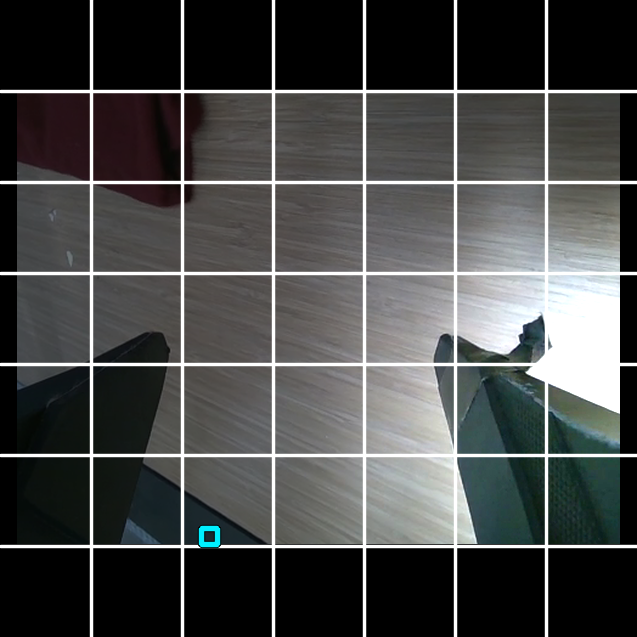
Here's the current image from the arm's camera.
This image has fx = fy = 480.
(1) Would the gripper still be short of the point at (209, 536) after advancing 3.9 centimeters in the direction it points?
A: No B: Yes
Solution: A
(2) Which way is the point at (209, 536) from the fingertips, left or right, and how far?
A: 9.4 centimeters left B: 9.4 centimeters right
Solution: A
